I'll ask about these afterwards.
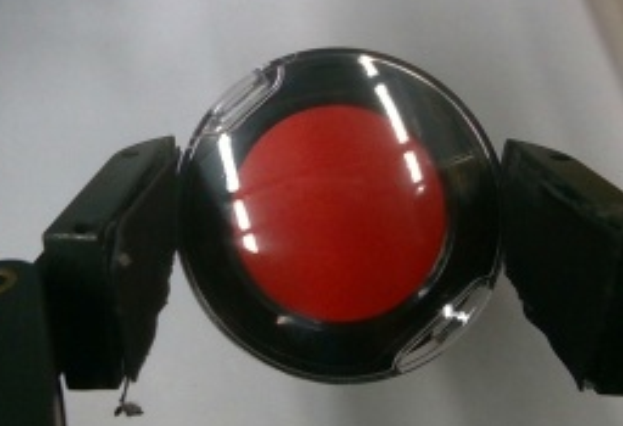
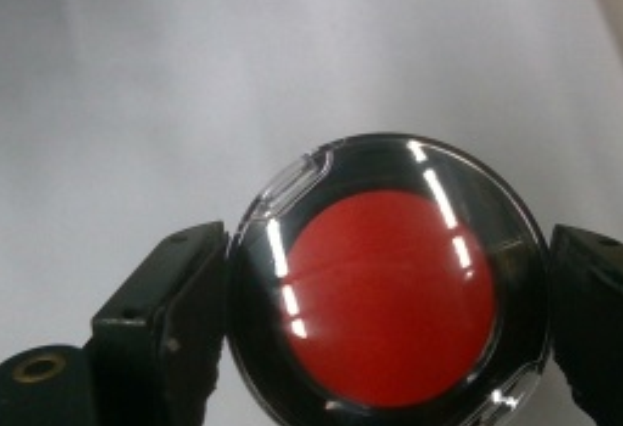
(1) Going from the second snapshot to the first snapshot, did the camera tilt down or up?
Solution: down
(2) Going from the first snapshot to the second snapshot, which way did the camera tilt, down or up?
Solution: up
